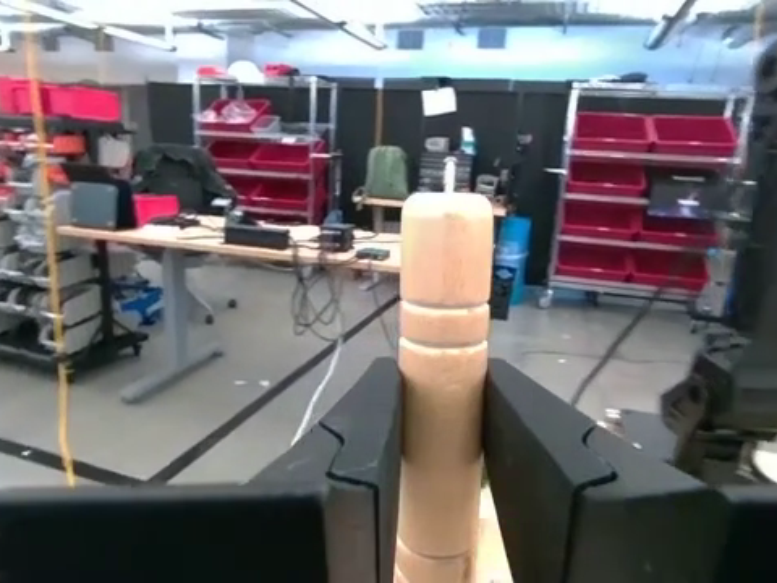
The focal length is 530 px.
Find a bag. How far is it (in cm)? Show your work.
Location: (387, 161)
Edge pixels: (386, 146), (386, 198)
Apparent span = 198 - 146 = 52 px
Actual span ≈ 38.7 cm
Depth = focal length * actual span / apparent span = 530 * 38.7 / 52 = 394.4 cm
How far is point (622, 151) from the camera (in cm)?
379.7
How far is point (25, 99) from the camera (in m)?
2.290
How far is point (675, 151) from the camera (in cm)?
370.1
